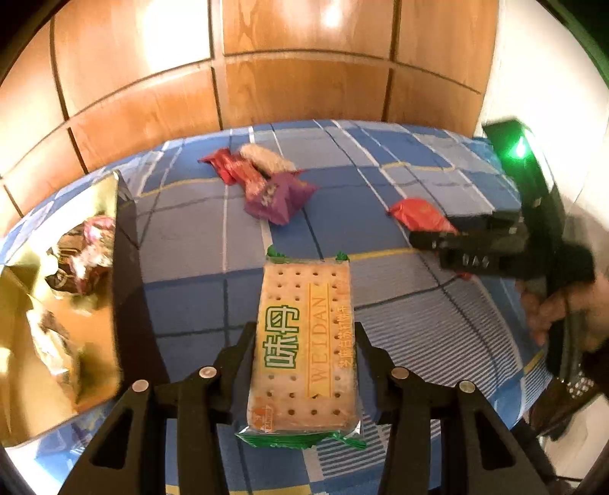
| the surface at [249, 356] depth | 4 inches |
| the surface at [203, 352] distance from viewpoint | 5 inches |
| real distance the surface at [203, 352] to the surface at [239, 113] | 19 inches |
